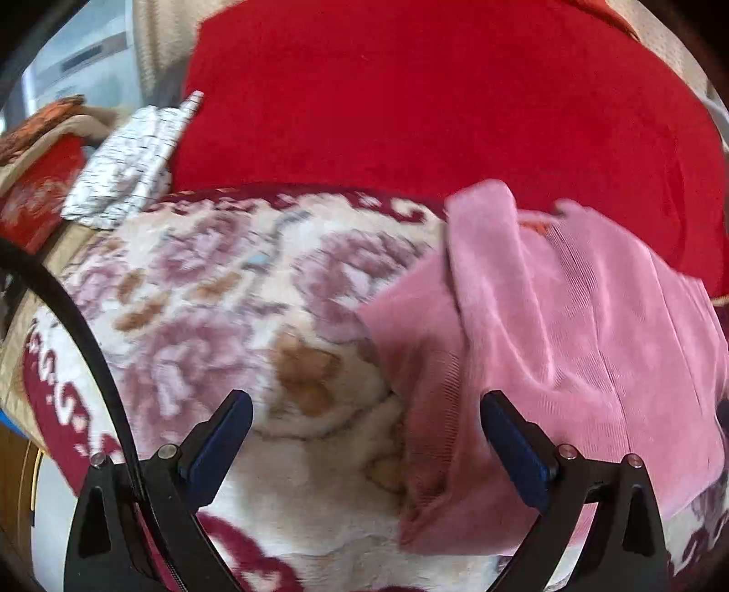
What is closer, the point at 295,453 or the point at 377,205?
the point at 295,453

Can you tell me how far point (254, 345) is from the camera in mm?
175

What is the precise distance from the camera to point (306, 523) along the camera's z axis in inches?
4.48

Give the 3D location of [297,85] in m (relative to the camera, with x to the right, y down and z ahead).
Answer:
(-0.112, -0.385, 0.347)

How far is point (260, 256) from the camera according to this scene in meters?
0.240

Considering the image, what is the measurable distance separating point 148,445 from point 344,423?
13.8 cm

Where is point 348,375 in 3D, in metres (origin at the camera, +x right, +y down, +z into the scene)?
(-0.009, 0.039, 0.173)

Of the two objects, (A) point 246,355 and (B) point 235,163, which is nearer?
(A) point 246,355

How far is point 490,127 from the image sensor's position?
303 mm

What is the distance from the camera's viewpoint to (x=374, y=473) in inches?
5.36

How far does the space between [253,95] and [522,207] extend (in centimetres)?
49.6

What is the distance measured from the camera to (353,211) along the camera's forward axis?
283mm

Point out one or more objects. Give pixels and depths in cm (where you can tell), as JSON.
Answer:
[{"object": "large red blanket", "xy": [432, 101], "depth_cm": 31.2}, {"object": "red box", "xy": [41, 191]}, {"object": "garment", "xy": [569, 328], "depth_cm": 14.4}, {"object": "white crackle-patterned cloth", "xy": [131, 169]}]

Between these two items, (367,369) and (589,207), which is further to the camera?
(589,207)

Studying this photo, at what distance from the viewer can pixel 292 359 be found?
17.4 cm

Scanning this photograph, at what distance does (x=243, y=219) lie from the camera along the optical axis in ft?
1.013

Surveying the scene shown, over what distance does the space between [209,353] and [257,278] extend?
74mm

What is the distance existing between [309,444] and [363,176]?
0.350 meters
